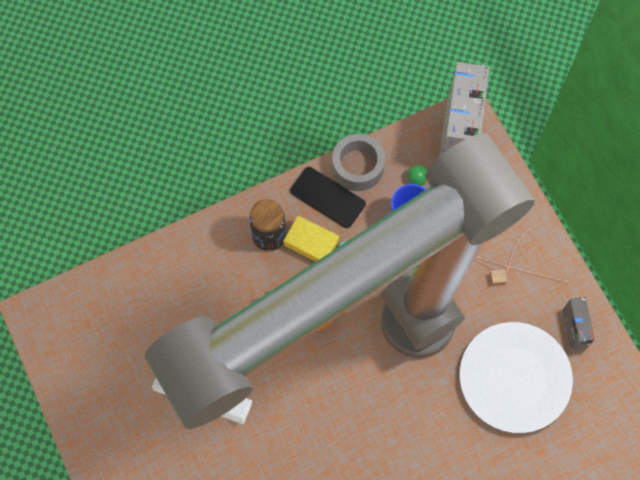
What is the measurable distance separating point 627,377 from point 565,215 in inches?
35.63

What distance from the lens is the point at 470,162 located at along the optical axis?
1.599m

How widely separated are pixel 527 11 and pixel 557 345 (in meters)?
1.378

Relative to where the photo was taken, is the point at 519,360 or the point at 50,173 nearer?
the point at 519,360

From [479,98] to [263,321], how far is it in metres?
0.789

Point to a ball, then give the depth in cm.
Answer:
(417, 175), 229.1 cm

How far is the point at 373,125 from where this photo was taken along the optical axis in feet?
10.321

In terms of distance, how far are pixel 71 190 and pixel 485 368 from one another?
1.377m

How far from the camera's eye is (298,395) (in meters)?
2.182

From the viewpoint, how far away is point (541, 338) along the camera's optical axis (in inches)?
86.73

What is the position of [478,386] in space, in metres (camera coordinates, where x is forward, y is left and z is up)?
(2.181, -0.302, -0.279)

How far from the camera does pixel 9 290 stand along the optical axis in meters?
2.985

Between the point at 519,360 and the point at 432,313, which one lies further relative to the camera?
the point at 519,360

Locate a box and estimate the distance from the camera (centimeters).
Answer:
(578, 324), 215.5 centimeters

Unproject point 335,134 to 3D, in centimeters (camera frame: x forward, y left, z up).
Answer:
(313.6, -4.2, 28.9)

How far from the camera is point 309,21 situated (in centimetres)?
325.5

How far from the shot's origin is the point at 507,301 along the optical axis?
224.6 centimetres

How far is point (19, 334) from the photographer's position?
2.222m
